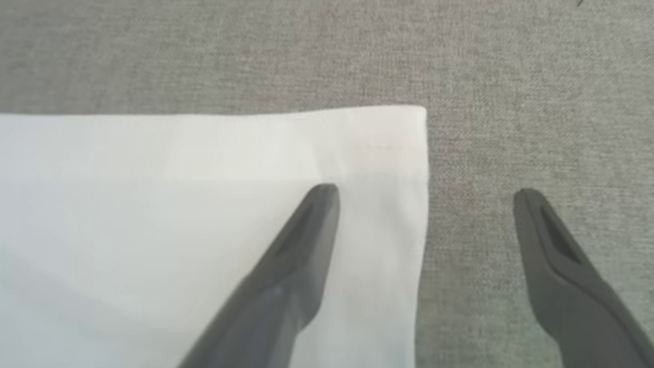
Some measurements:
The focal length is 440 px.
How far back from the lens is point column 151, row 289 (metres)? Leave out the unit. 0.120
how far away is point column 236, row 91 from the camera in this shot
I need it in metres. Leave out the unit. 0.132
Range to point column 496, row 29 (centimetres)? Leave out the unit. 12.5
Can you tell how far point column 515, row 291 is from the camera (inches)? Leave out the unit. 4.1
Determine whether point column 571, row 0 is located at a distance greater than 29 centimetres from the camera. no
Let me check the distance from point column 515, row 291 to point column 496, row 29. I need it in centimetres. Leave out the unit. 7.7
